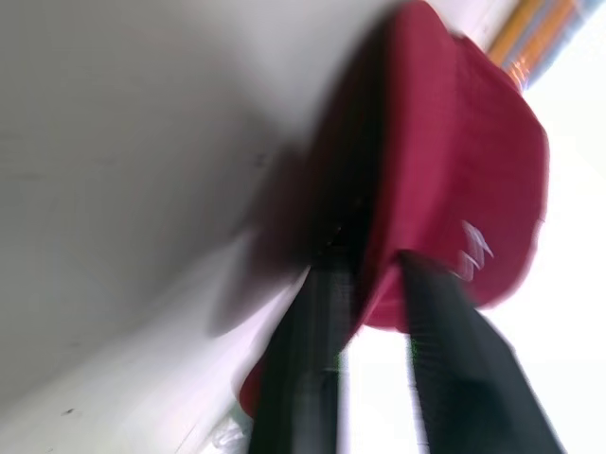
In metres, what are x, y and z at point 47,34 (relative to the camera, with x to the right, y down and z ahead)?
(-0.031, -0.024, 0.046)

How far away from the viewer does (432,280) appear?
3.01 inches

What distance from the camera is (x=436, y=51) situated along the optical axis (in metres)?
0.098

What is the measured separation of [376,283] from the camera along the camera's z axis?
0.268ft

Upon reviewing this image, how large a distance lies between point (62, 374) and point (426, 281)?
74 millimetres

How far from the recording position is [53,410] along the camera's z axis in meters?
0.076

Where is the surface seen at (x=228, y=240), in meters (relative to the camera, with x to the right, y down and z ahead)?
(-0.016, 0.003, 0.083)

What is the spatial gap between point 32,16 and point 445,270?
0.262 ft

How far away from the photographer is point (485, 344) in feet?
0.215

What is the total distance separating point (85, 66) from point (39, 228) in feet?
0.078

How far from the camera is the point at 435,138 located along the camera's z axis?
10.7 cm

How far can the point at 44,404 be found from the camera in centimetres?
7.2

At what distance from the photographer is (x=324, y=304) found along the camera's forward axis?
7.1 cm

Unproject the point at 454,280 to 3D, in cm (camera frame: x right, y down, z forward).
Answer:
(3.3, 1.1, 7.7)

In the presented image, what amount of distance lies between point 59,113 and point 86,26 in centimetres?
1.2

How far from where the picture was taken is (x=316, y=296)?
7.3cm
